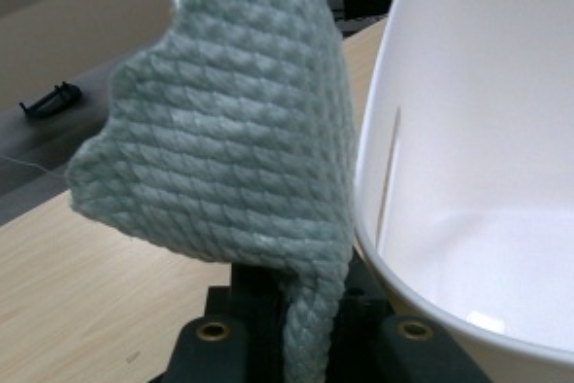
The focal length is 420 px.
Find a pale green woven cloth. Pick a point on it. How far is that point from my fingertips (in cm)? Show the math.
Where the fingertips would meet: at (293, 257), depth: about 11.2 cm
Pale green woven cloth: at (213, 170), depth: about 7.2 cm
Forward = object depth - fingertip depth = 7.2 - 11.2 = -4.0 cm
Right of the fingertips: about -1.7 cm
Down from the fingertips: about -1.7 cm
Total distance = sqrt(forward^2 + right^2 + down^2) = sqrt((-4.0)^2 + (-1.7)^2 + (-1.7)^2) = 4.7 cm
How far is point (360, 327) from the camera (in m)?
0.079
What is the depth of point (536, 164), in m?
0.254
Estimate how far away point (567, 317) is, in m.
0.207
